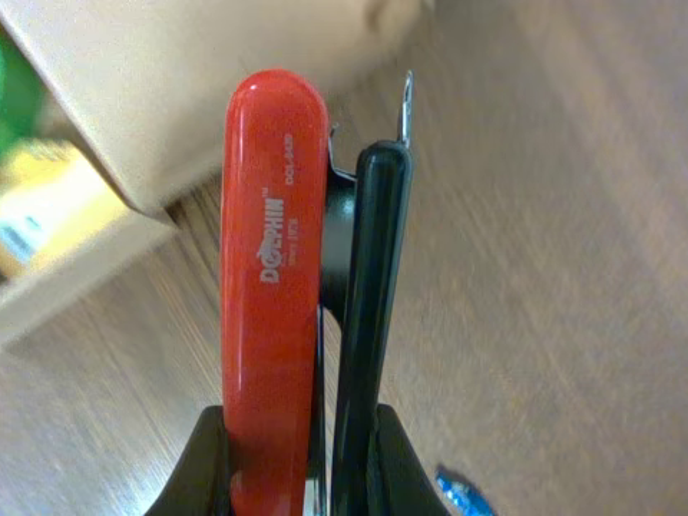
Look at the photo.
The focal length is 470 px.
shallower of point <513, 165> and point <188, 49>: point <188, 49>
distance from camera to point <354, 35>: 211 millimeters
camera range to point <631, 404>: 338 millimeters
